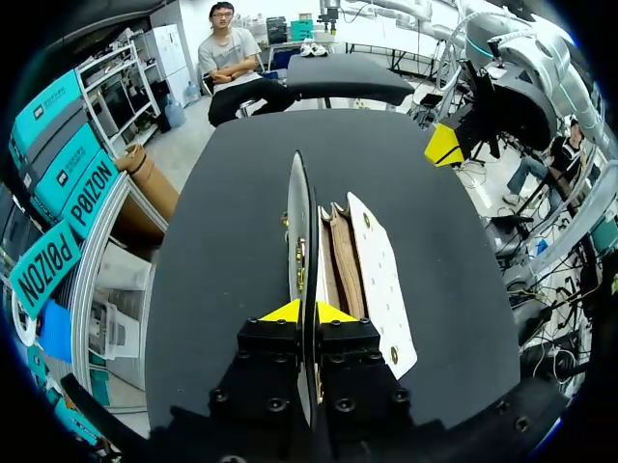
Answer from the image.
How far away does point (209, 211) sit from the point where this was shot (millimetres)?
I'd estimate 396 mm.

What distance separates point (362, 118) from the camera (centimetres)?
About 57.9 cm from the camera.

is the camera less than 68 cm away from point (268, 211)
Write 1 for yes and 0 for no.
1

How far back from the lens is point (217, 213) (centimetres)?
Around 39.1 cm.

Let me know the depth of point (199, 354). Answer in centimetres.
24.4 cm or so.

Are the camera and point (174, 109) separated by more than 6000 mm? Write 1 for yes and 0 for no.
0

